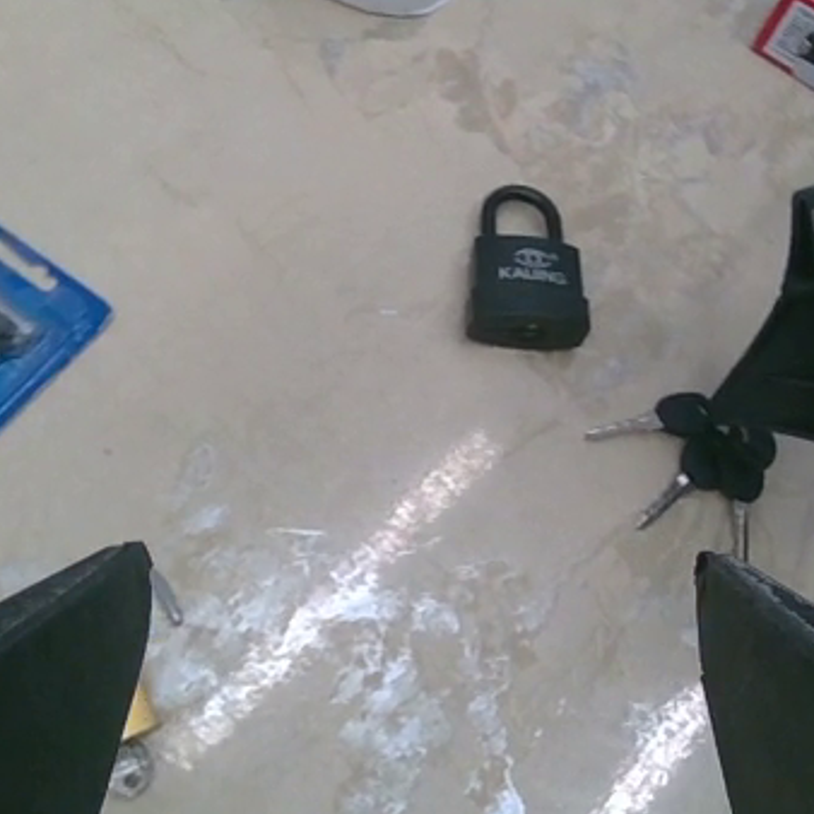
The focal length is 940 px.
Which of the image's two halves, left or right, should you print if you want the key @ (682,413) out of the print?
left
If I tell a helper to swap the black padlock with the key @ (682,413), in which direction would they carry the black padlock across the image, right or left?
right
